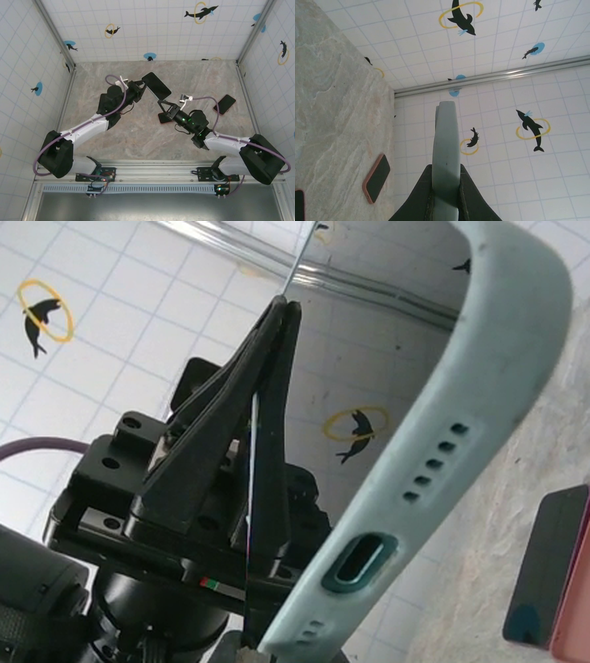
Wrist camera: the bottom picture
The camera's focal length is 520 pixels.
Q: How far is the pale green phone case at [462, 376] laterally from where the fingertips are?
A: right: 0.6 inches
